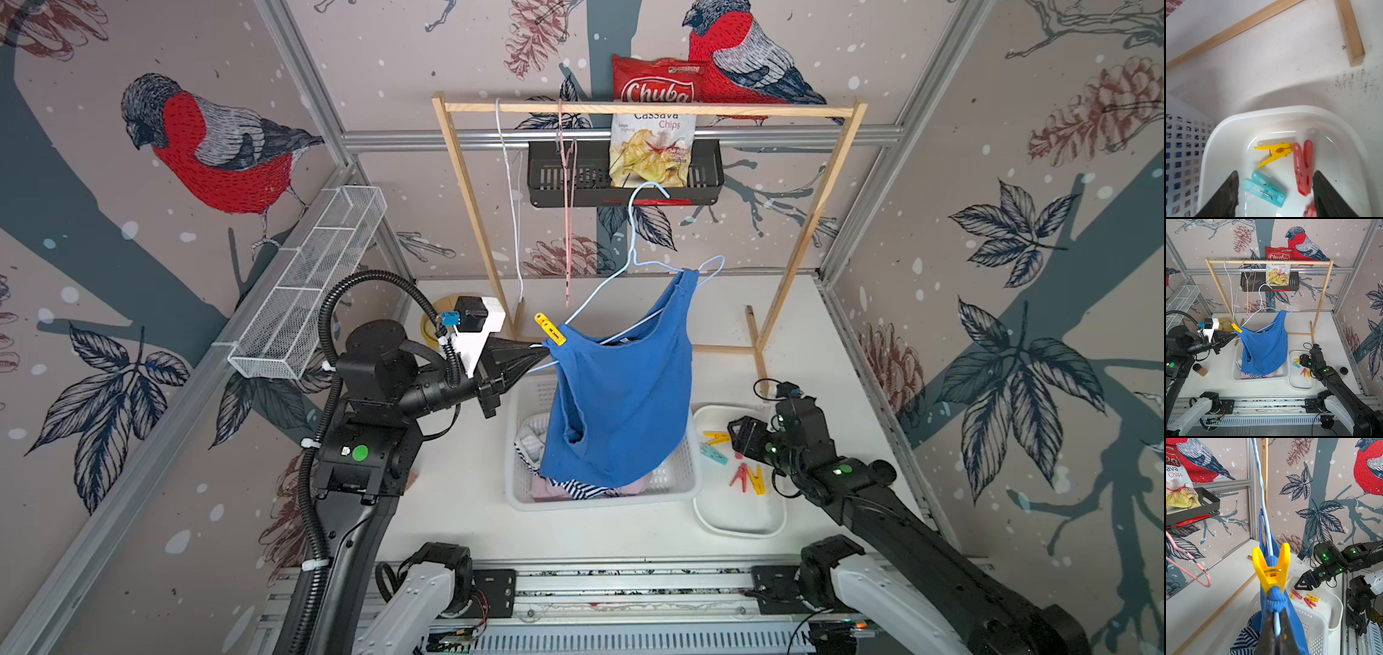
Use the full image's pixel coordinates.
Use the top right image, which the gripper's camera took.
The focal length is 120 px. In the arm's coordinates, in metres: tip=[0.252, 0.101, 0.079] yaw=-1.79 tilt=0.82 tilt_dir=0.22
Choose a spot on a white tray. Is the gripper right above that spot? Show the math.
White tray: pixel (1223, 135)
Going straight down, the gripper lands at: (1296, 164)
Offset right in the picture ≈ -0.074 m
Offset up in the picture ≈ 0.032 m
Picture right, in the arm's axes = (cos(yaw), sin(yaw)) = (cos(-1.79), sin(-1.79)) = (-0.217, -0.976)
Picture up, in the arm's axes = (-sin(yaw), cos(yaw)) = (0.976, -0.217)
Move = offset right × picture right + offset up × picture up = -0.074 × (-0.217, -0.976) + 0.032 × (0.976, -0.217) = (0.047, 0.065) m
New position = tip + move = (0.252, 0.101) + (0.047, 0.065) = (0.299, 0.166) m
Length of the move = √(0.047² + 0.065²) = 0.080 m
Lined up (within 0.02 m)? 0.080 ≥ 0.02, so no
